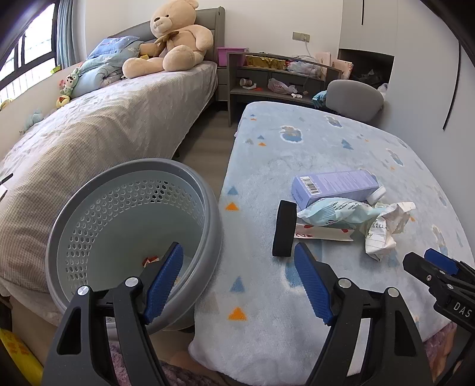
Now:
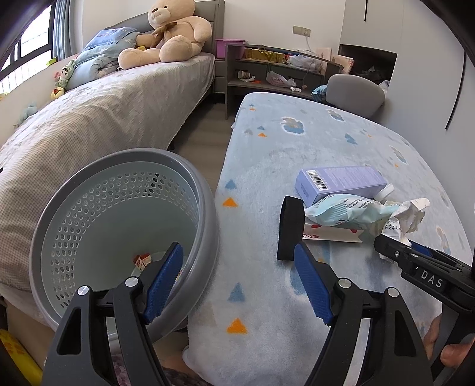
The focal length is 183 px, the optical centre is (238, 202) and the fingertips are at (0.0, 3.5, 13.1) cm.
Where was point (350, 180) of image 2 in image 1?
[342, 184]
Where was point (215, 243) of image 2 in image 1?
[219, 242]
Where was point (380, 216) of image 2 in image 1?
[368, 217]
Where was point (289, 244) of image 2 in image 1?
[283, 242]
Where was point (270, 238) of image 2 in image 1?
[268, 237]
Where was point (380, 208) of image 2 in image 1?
[367, 209]
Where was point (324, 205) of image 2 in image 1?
[316, 207]
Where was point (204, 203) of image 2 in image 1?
[209, 207]
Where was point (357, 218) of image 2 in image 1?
[346, 218]
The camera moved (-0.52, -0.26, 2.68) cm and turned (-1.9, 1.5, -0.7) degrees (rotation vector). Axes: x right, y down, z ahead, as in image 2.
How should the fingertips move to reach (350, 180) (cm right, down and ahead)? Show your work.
Match in image 1: (342, 184)
Lens distortion: too large to triangulate
Estimated depth ~ 20.8 cm
Right of the camera ~ 14.8 cm
Down from the camera ~ -3.0 cm
From the fingertips = (right, down, depth) - fingertips = (14.8, -3.0, 20.8) - (0.0, 3.5, 13.1) = (14.8, -6.5, 7.7) cm
Is that point where the fingertips would close? no
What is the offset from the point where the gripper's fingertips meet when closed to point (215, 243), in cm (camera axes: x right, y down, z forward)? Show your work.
Match in image 1: (219, 242)
Lens distortion: small
Corrected for the turn = (219, 242) rotated by (1.9, -1.5, 0.7) degrees = (214, 236)
Disparity in y = 236 - 243 = -7 px, too small to triangulate
Estimated depth ~ 15.5 cm
Right of the camera = (x - centre x) * depth / focal length = (215 - 238) * 15.5 / 183 = -1.9 cm
Down from the camera = (y - centre y) * depth / focal length = (243 - 202) * 15.5 / 183 = 3.5 cm
From the fingertips = (right, down, depth) - fingertips = (-1.9, 3.5, 15.5) - (0.0, 3.5, 13.1) = (-1.9, 0.0, 2.4) cm
Is that point where the fingertips would close? no
